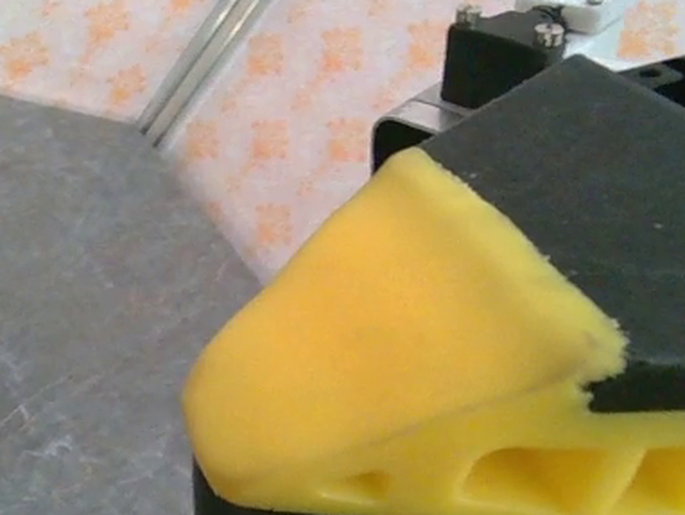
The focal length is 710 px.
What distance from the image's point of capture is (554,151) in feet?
0.258

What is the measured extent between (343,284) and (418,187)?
0.013 m

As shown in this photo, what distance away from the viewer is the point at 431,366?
0.202ft

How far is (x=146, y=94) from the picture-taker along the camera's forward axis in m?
0.826

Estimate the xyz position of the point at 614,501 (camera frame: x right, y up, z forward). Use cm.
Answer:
(2.3, -2.1, 6.2)

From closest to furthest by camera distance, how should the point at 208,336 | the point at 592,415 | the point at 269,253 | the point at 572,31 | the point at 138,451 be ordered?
the point at 592,415 → the point at 572,31 → the point at 138,451 → the point at 208,336 → the point at 269,253

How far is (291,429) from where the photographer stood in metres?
0.065

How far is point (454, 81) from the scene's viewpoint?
0.158 meters

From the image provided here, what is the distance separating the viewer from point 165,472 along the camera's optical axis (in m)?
0.440

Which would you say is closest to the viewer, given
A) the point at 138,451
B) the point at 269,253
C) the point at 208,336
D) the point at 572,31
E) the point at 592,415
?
the point at 592,415

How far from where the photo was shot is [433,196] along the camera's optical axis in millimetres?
73

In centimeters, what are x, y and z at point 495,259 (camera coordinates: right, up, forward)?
(1.3, 0.0, 6.5)

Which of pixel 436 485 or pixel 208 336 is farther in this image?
pixel 208 336

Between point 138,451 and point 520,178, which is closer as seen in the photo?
point 520,178

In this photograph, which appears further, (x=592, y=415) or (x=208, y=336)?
(x=208, y=336)

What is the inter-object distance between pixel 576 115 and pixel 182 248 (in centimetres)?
62.3

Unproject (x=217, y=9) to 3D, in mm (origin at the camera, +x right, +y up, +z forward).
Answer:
(-140, 274, 796)

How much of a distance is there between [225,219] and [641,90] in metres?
0.765

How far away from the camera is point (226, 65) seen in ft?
2.707

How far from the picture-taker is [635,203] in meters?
0.070

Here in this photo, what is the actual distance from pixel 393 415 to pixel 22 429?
0.384m
